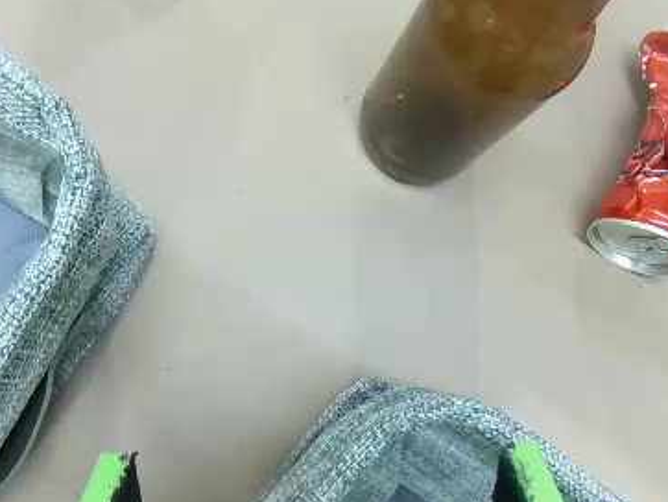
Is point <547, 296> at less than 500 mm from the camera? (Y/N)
Y
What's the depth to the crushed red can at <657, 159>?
roughly 272 mm
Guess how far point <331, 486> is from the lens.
roughly 174 mm
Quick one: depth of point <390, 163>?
roughly 281 mm
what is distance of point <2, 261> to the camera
roughly 246 mm
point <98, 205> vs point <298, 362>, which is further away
point <298, 362>
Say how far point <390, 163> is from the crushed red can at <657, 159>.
roughly 121 mm
